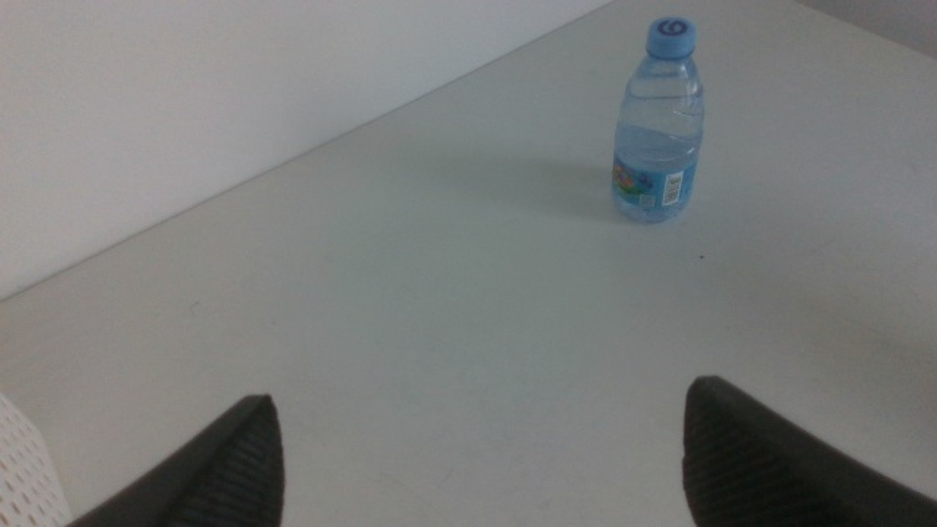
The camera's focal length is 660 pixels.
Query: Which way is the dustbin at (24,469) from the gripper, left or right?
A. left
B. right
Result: A
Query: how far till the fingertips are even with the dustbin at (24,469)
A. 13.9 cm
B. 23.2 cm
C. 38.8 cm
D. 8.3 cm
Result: B
